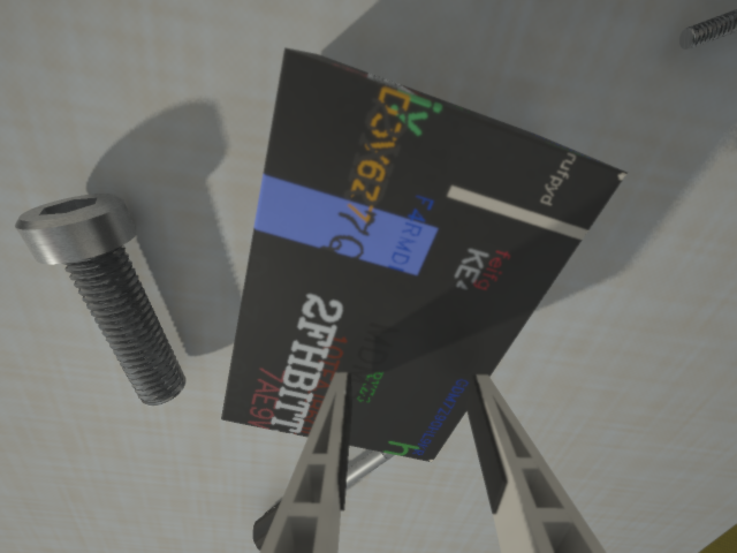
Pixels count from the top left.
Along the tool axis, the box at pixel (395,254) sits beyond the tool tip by 0.8 cm.
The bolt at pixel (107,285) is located 11.3 cm from the end effector's fingertips.
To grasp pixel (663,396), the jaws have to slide right.
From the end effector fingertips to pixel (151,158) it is 12.0 cm.
